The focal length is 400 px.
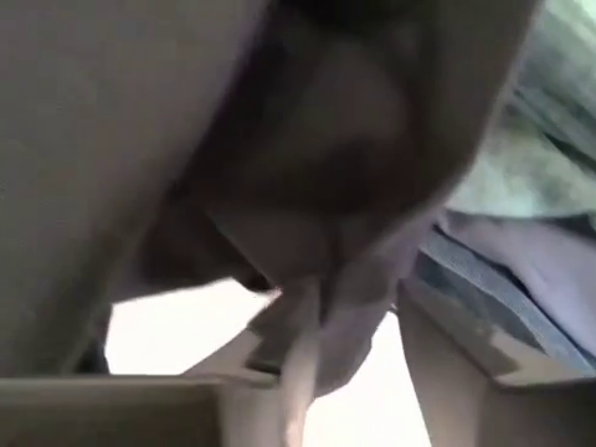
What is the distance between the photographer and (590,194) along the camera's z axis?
0.131 meters

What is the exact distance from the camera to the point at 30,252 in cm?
8.7

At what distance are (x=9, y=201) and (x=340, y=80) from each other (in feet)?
0.269

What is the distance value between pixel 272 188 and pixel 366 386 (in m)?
0.127

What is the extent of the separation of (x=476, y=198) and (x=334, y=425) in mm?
130

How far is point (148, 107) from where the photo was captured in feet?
0.288

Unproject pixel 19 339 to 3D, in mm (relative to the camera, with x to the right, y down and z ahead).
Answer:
(-61, 25, 90)

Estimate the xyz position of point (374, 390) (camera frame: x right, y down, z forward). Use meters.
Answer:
(0.038, 0.084, 0.198)

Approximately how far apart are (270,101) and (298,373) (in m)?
0.075

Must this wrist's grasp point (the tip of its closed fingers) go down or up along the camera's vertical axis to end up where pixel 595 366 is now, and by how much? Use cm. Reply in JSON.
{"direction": "down", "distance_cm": 3.9}

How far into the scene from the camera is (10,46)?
0.254 ft

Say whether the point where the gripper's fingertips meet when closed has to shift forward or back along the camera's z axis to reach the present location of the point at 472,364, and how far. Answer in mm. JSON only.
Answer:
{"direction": "back", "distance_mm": 47}

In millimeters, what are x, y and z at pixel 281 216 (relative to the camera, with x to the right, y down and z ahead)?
(-5, -2, 122)

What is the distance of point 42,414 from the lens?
1.38 inches

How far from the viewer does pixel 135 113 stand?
0.087m

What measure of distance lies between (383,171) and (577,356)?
0.389ft

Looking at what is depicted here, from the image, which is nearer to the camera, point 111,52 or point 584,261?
point 111,52

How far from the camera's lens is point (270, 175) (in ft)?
0.393

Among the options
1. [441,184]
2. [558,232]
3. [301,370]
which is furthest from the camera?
[558,232]

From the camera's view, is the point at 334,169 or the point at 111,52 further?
the point at 334,169

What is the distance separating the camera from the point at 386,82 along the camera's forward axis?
0.105 metres

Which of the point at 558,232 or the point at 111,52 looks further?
the point at 558,232

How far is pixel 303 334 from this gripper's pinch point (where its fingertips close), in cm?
3.5

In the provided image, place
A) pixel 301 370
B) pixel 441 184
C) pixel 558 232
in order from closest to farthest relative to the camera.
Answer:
pixel 301 370 → pixel 441 184 → pixel 558 232

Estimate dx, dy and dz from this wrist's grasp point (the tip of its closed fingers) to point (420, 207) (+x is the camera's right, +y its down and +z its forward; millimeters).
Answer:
(16, -23, -4)

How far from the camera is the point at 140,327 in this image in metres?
0.193
